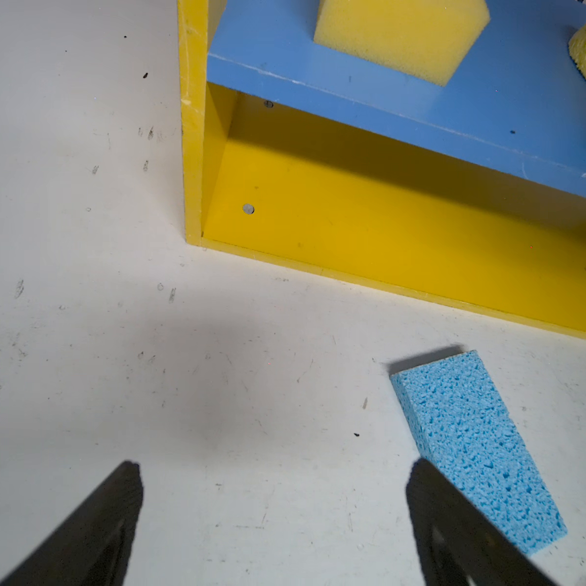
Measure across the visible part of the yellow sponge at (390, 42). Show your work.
Real size ≈ 7.1 cm
Endpoints: (317, 42), (473, 42)
Size in pixels = 473 - 317 = 156 px
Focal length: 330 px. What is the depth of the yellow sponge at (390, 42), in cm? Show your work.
Distance = focal length · real size / size in pixels = 330 · 7.1 / 156 = 15.0 cm
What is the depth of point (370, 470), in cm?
22.0
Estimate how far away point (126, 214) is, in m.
0.26
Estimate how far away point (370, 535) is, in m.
0.20
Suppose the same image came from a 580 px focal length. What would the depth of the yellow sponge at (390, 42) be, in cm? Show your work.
Distance = focal length · real size / size in pixels = 580 · 7.1 / 156 = 26.4 cm
